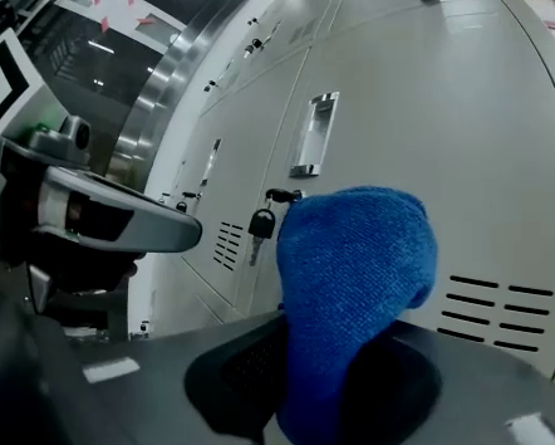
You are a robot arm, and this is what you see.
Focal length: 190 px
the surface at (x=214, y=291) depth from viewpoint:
28.0cm
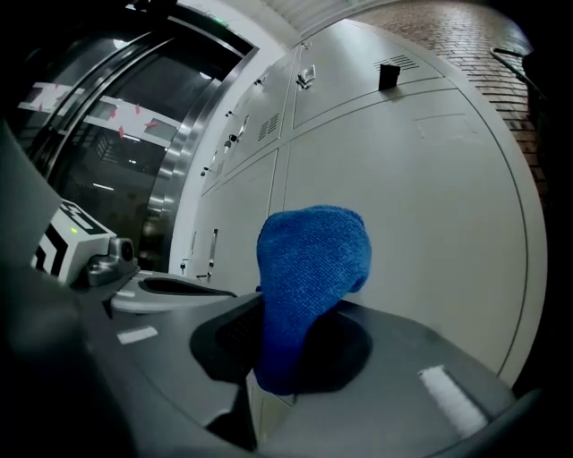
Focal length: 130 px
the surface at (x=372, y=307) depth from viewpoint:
9.4cm
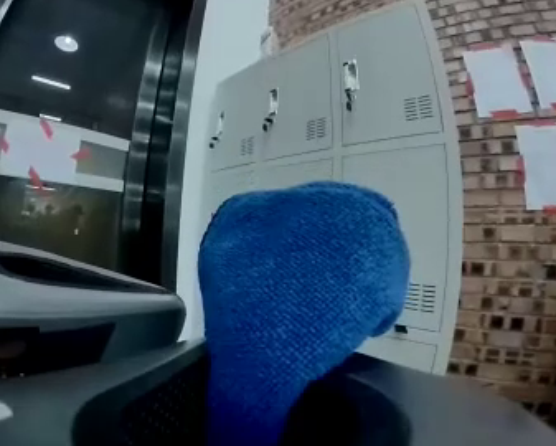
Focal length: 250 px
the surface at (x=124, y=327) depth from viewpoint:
8.1cm
